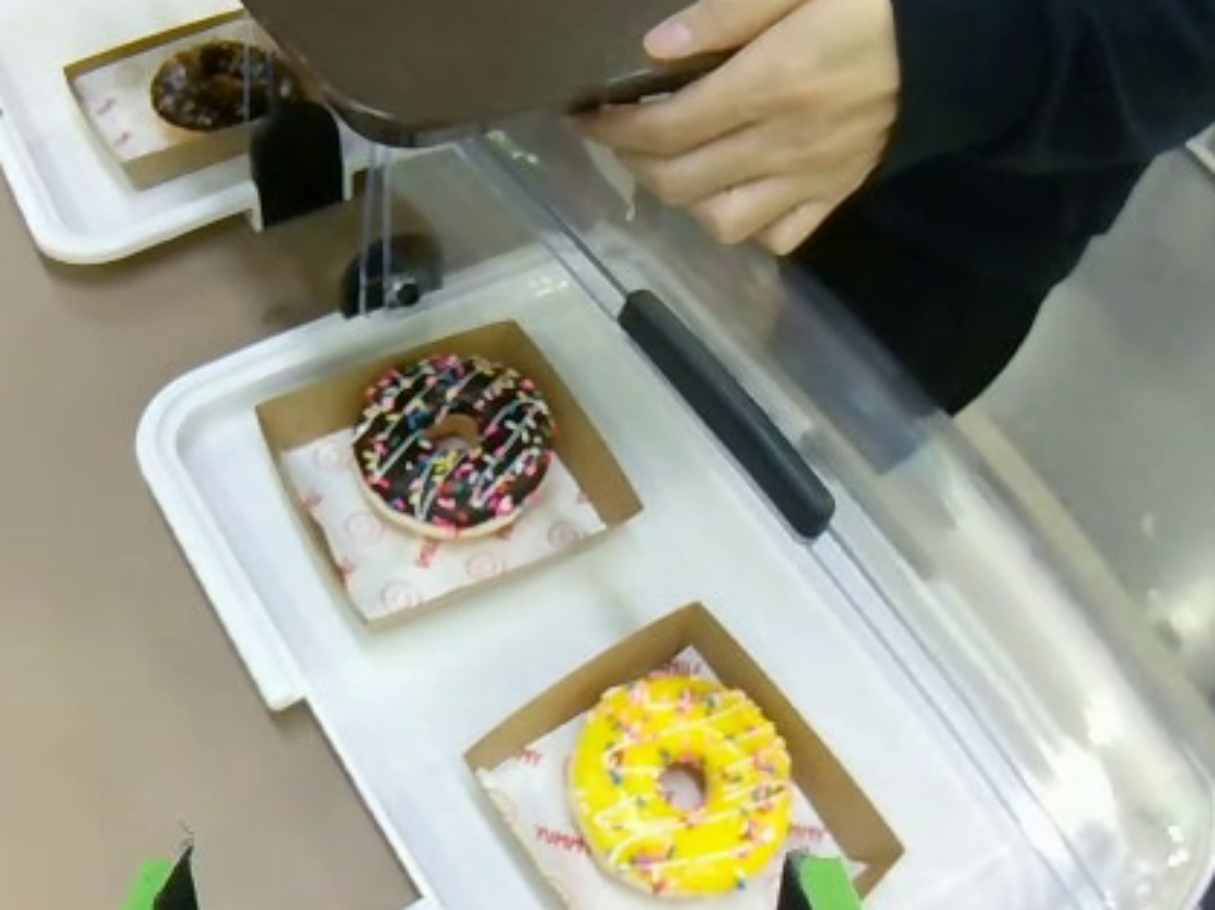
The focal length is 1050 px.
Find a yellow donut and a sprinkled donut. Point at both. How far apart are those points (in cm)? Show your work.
Yellow donut: pixel (662, 725), depth ≈ 41.9 cm
Sprinkled donut: pixel (456, 436), depth ≈ 48.0 cm
Offset in the image plane ≈ 15.1 cm
Depth offset = 48.0 - 41.9 = 6.1 cm
Distance = sqrt(offset in the image plane^2 + depth offset^2) = sqrt(15.1^2 + 6.1^2) = 16.3 cm
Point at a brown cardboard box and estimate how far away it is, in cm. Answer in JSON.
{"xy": [836, 798], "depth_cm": 42.1}
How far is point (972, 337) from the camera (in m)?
0.621
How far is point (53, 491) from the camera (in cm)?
49.6
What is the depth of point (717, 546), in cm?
50.1
